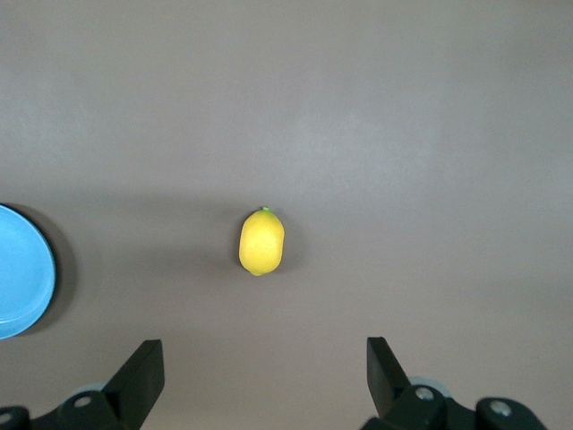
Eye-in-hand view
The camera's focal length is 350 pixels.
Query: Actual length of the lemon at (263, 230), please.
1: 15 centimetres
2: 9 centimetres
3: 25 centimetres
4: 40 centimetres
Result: 2: 9 centimetres
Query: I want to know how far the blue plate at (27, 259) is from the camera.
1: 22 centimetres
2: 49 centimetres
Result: 2: 49 centimetres
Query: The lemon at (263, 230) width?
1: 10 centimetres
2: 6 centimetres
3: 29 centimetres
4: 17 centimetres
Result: 2: 6 centimetres
